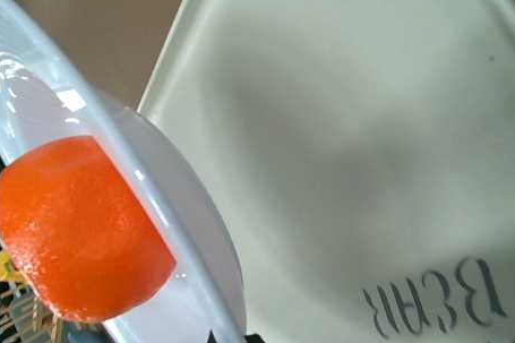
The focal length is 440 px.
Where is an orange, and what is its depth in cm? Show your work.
Location: (76, 230)
Endpoints: (25, 155), (127, 309)
Apparent span = sqrt((127 - 25)^2 + (309 - 155)^2) = 185 px
Real span ≈ 6.6 cm
Depth = focal length * real span / apparent span = 440 * 6.6 / 185 = 15.7 cm
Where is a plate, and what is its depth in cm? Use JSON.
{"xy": [33, 99], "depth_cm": 17.7}
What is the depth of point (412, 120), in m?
0.17
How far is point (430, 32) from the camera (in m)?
0.15
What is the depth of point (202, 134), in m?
0.30
